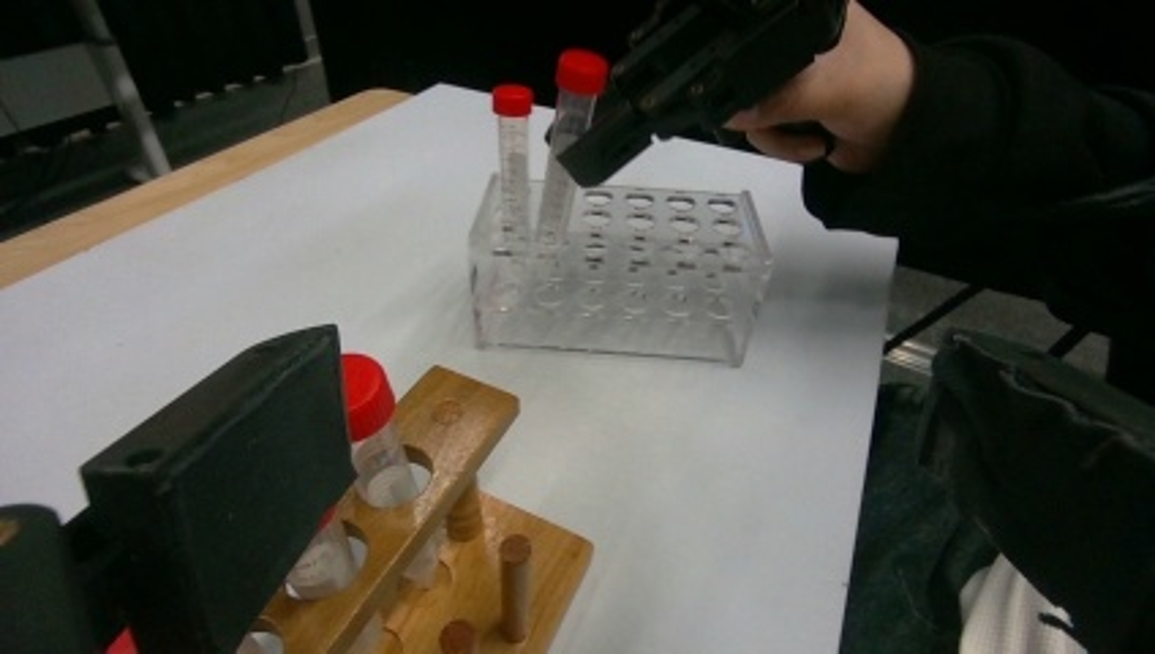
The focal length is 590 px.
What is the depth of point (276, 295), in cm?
37.5
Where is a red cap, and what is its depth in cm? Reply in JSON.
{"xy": [371, 401], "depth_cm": 14.0}
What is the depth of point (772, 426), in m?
0.309
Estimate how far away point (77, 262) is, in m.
0.394
